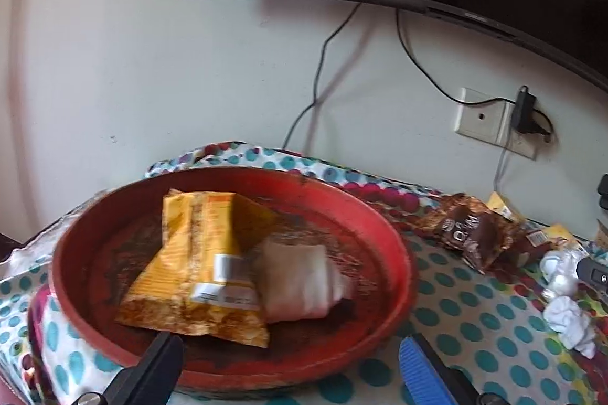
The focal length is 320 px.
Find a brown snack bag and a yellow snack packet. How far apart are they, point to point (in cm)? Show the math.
Brown snack bag: pixel (463, 224), depth ≈ 34.8 cm
Yellow snack packet: pixel (195, 288), depth ≈ 21.2 cm
Difference across the image ≈ 27.8 cm
Depth difference = 34.8 - 21.2 = 13.6 cm
Straight-line distance = √(difference across the image² + depth difference²) = √(27.8² + 13.6²) = 30.9 cm
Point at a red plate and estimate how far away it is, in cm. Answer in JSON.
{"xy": [99, 257], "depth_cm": 27.6}
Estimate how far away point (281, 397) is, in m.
0.186
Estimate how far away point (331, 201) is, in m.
0.393
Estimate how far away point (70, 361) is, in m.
0.187
